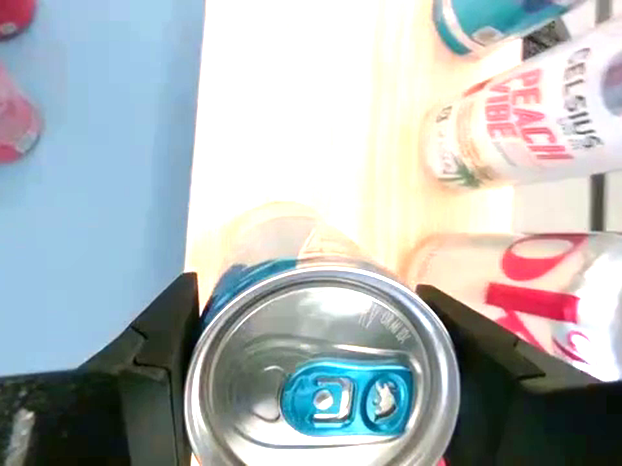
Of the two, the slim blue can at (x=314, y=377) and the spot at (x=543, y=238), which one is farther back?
spot at (x=543, y=238)
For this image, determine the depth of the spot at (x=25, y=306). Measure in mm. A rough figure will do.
301
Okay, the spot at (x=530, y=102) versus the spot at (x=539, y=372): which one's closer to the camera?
spot at (x=539, y=372)
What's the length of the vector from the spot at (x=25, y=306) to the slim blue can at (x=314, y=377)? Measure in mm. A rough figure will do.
315
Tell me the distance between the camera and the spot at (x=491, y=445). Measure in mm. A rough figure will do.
80
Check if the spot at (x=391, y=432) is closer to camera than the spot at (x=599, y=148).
yes
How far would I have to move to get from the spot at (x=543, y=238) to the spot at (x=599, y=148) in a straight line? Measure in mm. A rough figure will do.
39
